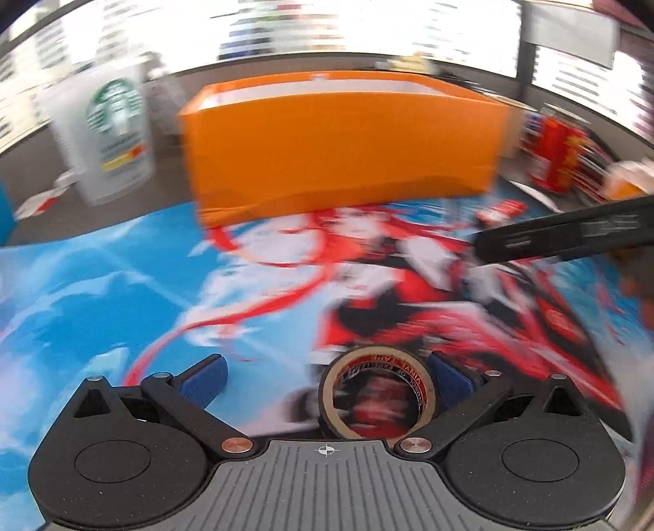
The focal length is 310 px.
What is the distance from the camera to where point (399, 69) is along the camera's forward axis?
0.44 m

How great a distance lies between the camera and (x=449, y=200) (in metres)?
0.28

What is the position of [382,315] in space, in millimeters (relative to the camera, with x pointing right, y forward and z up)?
(33, 181, -20)

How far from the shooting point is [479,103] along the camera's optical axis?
214 mm

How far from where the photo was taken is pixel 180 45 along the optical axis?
34.0 cm

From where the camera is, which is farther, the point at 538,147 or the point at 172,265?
the point at 538,147

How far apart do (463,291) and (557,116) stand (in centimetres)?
28.5

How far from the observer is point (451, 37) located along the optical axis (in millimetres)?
423

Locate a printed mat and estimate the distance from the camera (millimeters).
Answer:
[122,293], 195 millimeters

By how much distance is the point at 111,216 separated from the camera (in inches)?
11.15

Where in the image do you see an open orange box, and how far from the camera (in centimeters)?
[339,138], 21.6 centimeters

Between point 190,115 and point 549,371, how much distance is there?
0.29 metres

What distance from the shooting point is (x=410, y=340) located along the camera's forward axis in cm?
16.8

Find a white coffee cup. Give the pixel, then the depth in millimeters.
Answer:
(110, 126), 256 millimeters

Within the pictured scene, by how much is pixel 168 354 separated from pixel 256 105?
17.5 centimetres

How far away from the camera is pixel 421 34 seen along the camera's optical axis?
41.4 centimetres

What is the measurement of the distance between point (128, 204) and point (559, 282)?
452 millimetres

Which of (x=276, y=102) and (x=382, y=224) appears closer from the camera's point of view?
(x=276, y=102)

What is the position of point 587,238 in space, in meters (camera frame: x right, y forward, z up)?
(0.128, 0.109, 0.021)

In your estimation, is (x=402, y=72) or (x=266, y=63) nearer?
(x=266, y=63)
